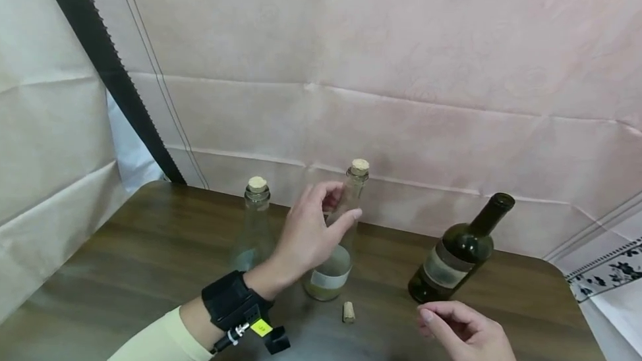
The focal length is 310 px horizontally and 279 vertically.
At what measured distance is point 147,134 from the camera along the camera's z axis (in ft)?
2.000

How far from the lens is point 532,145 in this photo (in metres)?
0.526

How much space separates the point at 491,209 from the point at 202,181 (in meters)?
0.603

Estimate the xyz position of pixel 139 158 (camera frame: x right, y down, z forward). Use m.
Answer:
(-0.417, -0.056, 0.691)

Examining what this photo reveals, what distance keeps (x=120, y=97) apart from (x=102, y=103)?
34 mm

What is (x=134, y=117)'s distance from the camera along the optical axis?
22.50 inches

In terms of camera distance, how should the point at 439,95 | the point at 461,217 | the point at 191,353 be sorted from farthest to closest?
1. the point at 461,217
2. the point at 439,95
3. the point at 191,353

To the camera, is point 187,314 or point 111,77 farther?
point 111,77

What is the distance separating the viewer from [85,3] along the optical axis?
15.79 inches

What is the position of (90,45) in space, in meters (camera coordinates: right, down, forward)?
(-0.349, -0.225, 0.450)

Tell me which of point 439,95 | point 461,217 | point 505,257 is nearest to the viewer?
point 439,95

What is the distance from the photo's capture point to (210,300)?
345 millimetres

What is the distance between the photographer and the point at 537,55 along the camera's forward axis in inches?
16.53

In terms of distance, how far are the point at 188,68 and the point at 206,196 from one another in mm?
393

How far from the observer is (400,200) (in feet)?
2.238

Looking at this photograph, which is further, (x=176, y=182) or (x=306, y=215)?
(x=176, y=182)

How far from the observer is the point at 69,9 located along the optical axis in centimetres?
40.7

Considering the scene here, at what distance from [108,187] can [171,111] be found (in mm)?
246

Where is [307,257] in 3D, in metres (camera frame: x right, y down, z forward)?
(-0.017, 0.099, 0.362)

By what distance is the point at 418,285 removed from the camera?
614 mm

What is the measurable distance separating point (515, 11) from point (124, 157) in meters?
0.720

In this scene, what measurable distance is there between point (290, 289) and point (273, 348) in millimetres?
242

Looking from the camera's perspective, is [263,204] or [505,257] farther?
[505,257]
